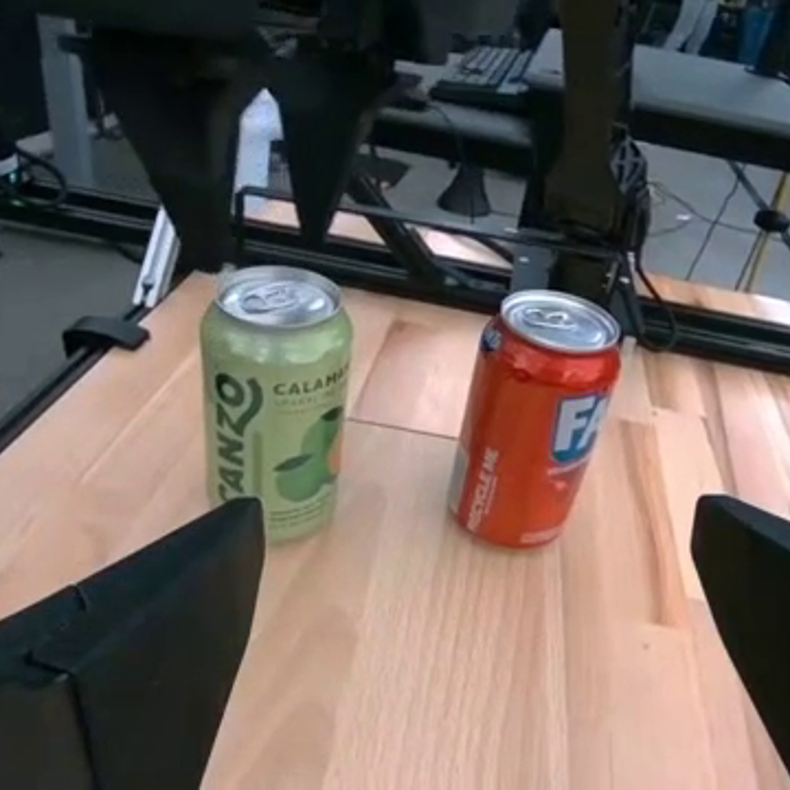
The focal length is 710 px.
Does the orange-red can at (549, 354) appear on the left or right relative to the tool tip?
(1) right
(2) left
(1)
How far is it from the fingertips to the green can at (277, 328)?
(1) 20 cm
(2) 34 cm
(1)
What's the camera's distance to the orange-red can at (549, 354)?
(1) 30 cm
(2) 50 cm
(1)
